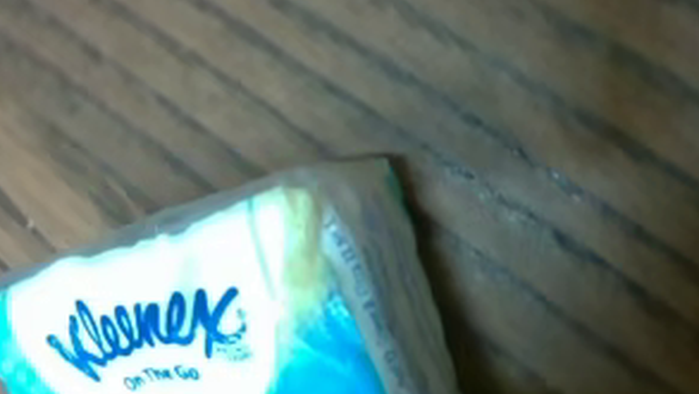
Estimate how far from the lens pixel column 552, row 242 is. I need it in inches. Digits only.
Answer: 3.8
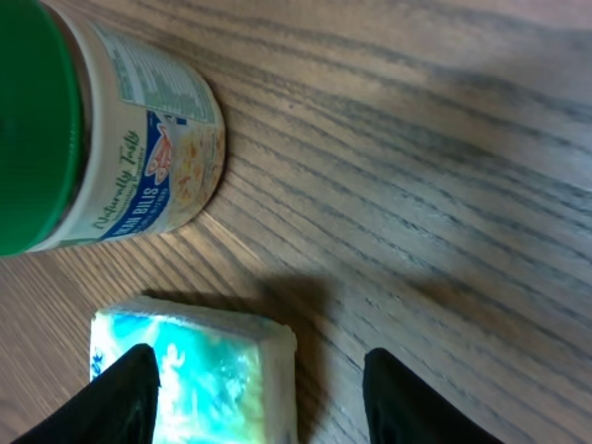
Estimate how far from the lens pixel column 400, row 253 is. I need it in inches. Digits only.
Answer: 4.8
